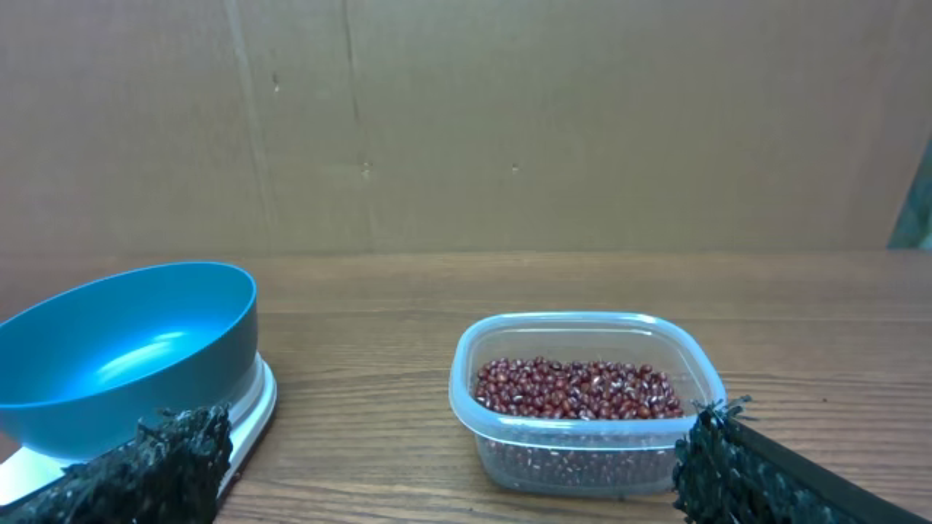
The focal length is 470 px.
Input: Lateral offset, tool tip to the beans at (575,389)? [centimeters] Return JSON. Use signs: + is right.
Output: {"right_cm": 7.4}
Input: Camera distance of the beans at (575,389)? [centimeters] Return JSON.
Output: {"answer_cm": 31.0}
